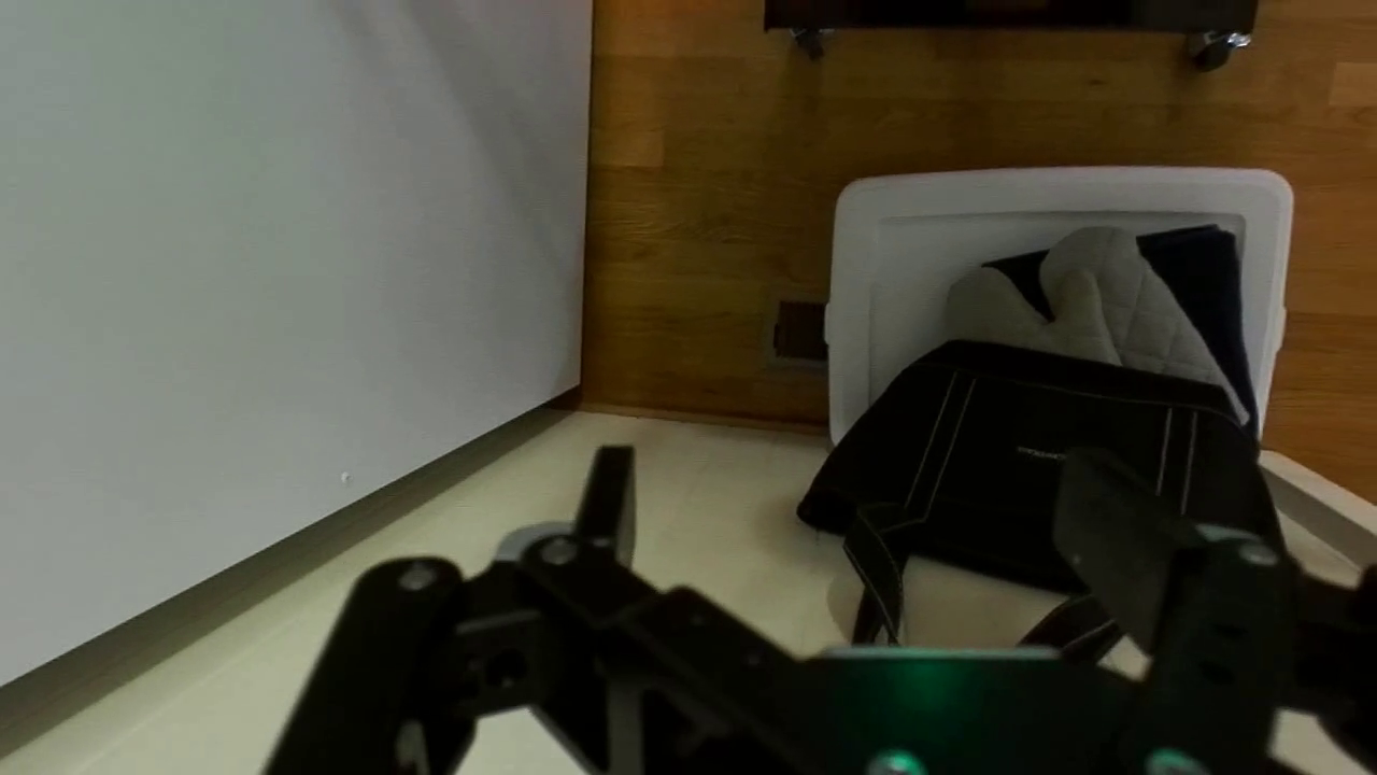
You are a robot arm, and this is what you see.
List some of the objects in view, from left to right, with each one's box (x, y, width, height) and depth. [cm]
- white cabinet: [0, 0, 591, 682], 62.3 cm
- floor vent: [769, 300, 58, 67], 129.9 cm
- black apron: [797, 341, 484, 319], 92.9 cm
- white plastic bin: [826, 167, 467, 275], 109.7 cm
- gray oven mitt: [945, 267, 176, 98], 103.4 cm
- dark blue cloth: [988, 225, 271, 211], 97.6 cm
- gray oven mitt: [1040, 227, 209, 197], 94.6 cm

